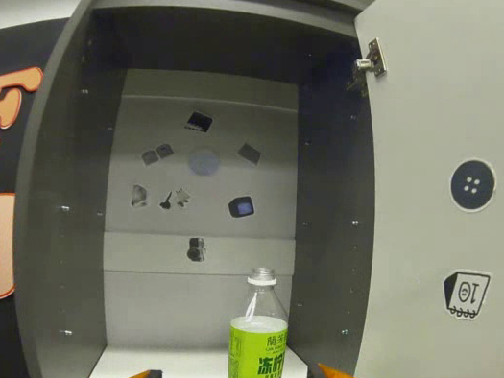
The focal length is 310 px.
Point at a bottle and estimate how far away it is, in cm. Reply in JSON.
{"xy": [255, 359], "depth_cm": 27.9}
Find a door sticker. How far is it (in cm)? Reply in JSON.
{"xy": [466, 294], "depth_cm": 18.7}
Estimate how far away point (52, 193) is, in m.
0.271
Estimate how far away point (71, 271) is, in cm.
33.8
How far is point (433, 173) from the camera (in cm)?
23.4
